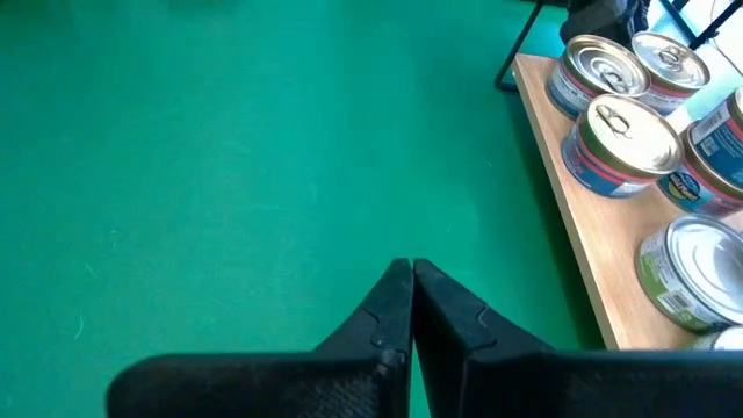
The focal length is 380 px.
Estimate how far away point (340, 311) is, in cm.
27.4
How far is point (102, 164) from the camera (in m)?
0.298
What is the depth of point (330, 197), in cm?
32.2
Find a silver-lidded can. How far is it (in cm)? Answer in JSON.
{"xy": [690, 254], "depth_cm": 26.8}
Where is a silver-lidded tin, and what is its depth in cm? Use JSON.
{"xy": [622, 151], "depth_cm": 29.9}
